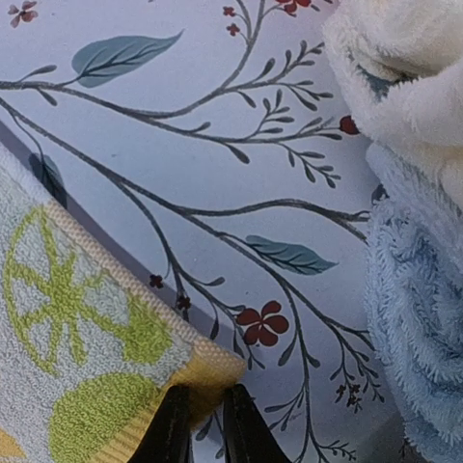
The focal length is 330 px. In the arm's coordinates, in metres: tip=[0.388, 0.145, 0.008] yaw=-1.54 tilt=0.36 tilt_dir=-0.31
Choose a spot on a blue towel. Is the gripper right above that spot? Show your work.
Blue towel: at (437, 286)
Spot straight below the gripper: (206, 397)
Gap right in the image ~ 0.058 m
Gap up in the image ~ 0.038 m
Image right, in the arm's axes = (cos(yaw), sin(yaw)) = (cos(-1.54), sin(-1.54)) = (0.031, -1.000)
Image up, in the arm's axes = (-sin(yaw), cos(yaw)) = (1.000, 0.031)
Move = gap right * image right + gap up * image up = 0.058 * (0.031, -1.000) + 0.038 * (1.000, 0.031) = (0.040, -0.057) m
Goal = tip + move = (0.388, 0.145) + (0.040, -0.057) = (0.428, 0.088) m
Distance to move = sqrt(0.040**2 + (-0.057)**2) = 0.070 m
Lined up (within 0.02 m)? 0.070 >= 0.02, so no
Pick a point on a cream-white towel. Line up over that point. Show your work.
Cream-white towel: at (444, 118)
Spot straight below the gripper: (206, 397)
Gap right in the image ~ 0.036 m
Gap up in the image ~ 0.075 m
Image right, in the arm's axes = (cos(yaw), sin(yaw)) = (cos(-1.54), sin(-1.54)) = (0.031, -1.000)
Image up, in the arm's axes = (-sin(yaw), cos(yaw)) = (1.000, 0.031)
Move = gap right * image right + gap up * image up = 0.036 * (0.031, -1.000) + 0.075 * (1.000, 0.031) = (0.076, -0.034) m
Goal = tip + move = (0.388, 0.145) + (0.076, -0.034) = (0.464, 0.111) m
Distance to move = sqrt(0.076**2 + (-0.034)**2) = 0.083 m
Lined up already (within 0.02 m)? 0.083 >= 0.02, so no
